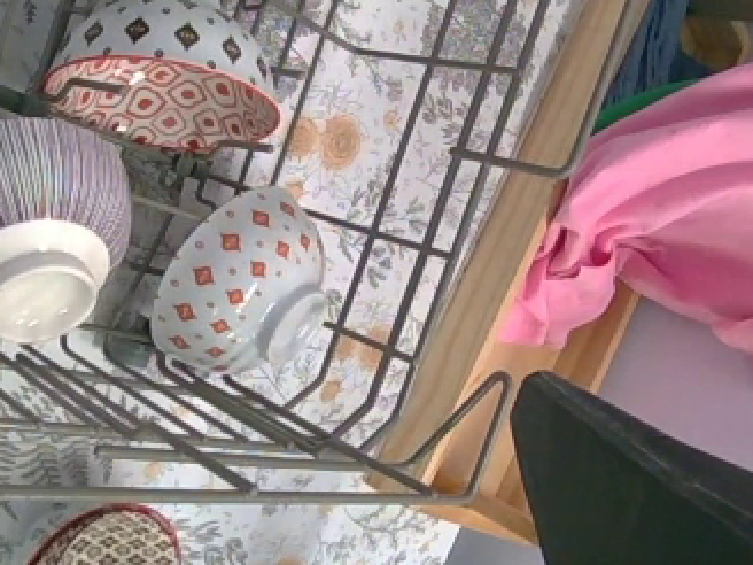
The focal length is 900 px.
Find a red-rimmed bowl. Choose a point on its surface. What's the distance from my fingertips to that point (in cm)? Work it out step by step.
Where the fingertips would meet: pixel (242, 382), depth ≈ 14.9 cm
Red-rimmed bowl: pixel (159, 72), depth ≈ 40.0 cm
Forward = object depth − fingertip depth = 40.0 − 14.9 = 25.1 cm
Right of the fingertips ≈ -4.4 cm
Down from the fingertips ≈ -10.7 cm
Straight-line distance = √(forward² + right² + down²) = √(25.1² + (-4.4)² + (-10.7)²) = 27.6 cm
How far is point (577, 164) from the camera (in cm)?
70.2
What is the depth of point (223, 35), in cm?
40.6
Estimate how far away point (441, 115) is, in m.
0.709
